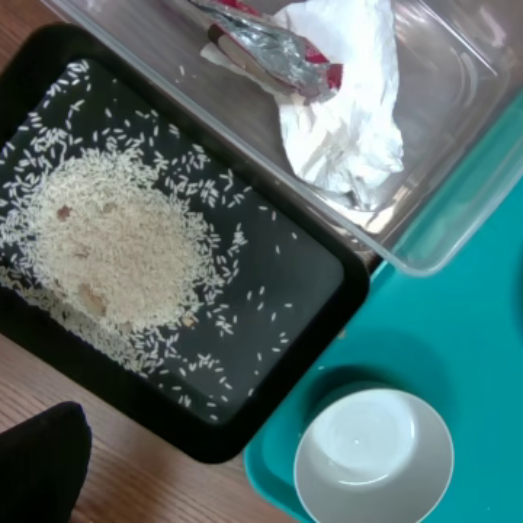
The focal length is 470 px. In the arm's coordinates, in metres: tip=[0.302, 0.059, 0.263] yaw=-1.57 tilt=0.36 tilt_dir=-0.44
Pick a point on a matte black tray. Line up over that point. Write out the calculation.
Matte black tray: pixel (291, 269)
Where the gripper would land: (259, 262)
Gap right in the image ≈ 0.025 m
Gap up in the image ≈ -0.005 m
Image right, in the arm's axes = (cos(yaw), sin(yaw)) = (cos(-1.57), sin(-1.57)) = (0.001, -1.000)
Image up, in the arm's axes = (-sin(yaw), cos(yaw)) = (1.000, 0.001)
Move = gap right × image right + gap up × image up = 0.025 × (0.001, -1.000) + (-0.005) × (1.000, 0.001) = (-0.005, -0.025) m
New position = tip + move = (0.302, 0.059) + (-0.005, -0.025) = (0.297, 0.034) m
Distance to move = √((-0.005)² + (-0.025)²) = 0.025 m
Lined up already (within 0.02 m)? 0.025 ≥ 0.02, so no
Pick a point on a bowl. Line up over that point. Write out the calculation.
Bowl: pixel (375, 452)
Where the gripper would land: (259, 262)
Gap right in the image ≈ 0.096 m
Gap up in the image ≈ -0.159 m
Image right, in the arm's axes = (cos(yaw), sin(yaw)) = (cos(-1.57), sin(-1.57)) = (0.001, -1.000)
Image up, in the arm's axes = (-sin(yaw), cos(yaw)) = (1.000, 0.001)
Move = gap right × image right + gap up × image up = 0.096 × (0.001, -1.000) + (-0.159) × (1.000, 0.001) = (-0.159, -0.096) m
New position = tip + move = (0.302, 0.059) + (-0.159, -0.096) = (0.143, -0.037) m
Distance to move = √((-0.159)² + (-0.096)²) = 0.186 m
Lined up already (within 0.02 m)? 0.186 ≥ 0.02, so no
